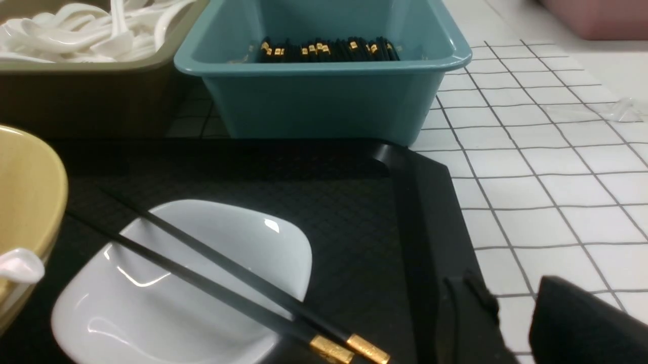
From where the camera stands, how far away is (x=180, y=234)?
0.30 metres

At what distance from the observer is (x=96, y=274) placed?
0.895ft

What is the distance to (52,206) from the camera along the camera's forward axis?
0.755 feet

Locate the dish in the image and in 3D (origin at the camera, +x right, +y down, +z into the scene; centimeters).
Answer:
(228, 232), at (-6.9, 2.8, 30.3)

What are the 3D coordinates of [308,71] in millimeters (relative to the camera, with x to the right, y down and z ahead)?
(-19, -91, 352)

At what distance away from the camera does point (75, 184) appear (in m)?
0.38

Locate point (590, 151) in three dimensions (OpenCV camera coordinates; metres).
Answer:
(0.239, -0.036, 0.430)

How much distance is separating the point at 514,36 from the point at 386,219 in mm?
444

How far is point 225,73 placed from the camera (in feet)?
1.15

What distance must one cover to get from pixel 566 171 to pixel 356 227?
205 mm

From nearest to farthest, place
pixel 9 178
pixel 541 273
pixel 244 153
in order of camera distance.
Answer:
pixel 9 178
pixel 541 273
pixel 244 153

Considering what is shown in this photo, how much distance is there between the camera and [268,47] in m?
0.62

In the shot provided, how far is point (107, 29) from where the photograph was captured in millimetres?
490

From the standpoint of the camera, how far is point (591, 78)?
54.8 centimetres

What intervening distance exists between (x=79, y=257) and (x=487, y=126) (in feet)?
1.25

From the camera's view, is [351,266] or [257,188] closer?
[351,266]

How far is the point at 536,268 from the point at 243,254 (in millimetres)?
203

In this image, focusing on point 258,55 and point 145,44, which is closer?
point 145,44
